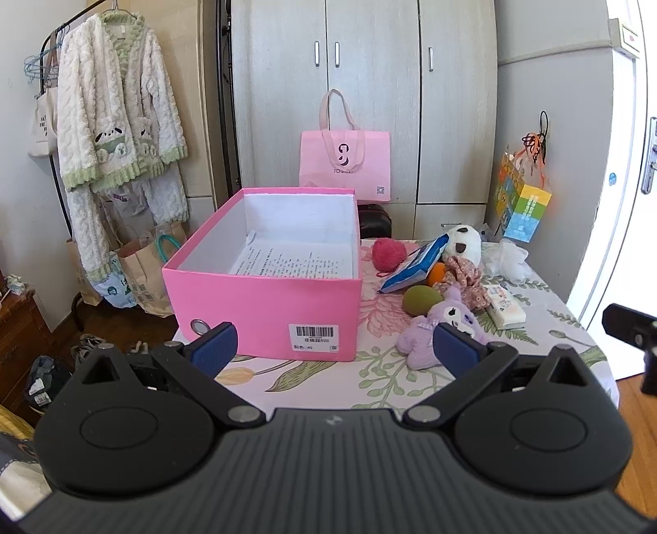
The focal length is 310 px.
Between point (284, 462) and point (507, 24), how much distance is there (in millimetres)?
1428

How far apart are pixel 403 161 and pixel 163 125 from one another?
0.941m

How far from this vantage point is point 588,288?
25.52 inches

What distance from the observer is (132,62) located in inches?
29.70

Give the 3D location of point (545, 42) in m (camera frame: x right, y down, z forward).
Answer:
(0.698, -0.689, 0.628)

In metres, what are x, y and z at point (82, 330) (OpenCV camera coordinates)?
(-1.293, 0.397, 1.169)

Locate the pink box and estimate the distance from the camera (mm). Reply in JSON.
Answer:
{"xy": [263, 304], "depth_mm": 285}

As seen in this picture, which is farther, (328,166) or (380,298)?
(328,166)

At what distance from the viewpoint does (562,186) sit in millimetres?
700

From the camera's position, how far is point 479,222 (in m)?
1.264

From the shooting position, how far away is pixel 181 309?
0.299 meters

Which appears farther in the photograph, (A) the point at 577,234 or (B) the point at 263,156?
(B) the point at 263,156

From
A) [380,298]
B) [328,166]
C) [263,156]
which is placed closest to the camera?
[380,298]

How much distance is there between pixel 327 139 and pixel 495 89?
73.0cm

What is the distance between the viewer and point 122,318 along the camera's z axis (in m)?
1.272

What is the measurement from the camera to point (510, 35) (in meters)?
0.831

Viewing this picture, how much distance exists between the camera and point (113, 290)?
1.084 meters

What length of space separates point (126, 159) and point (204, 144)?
1.333 feet
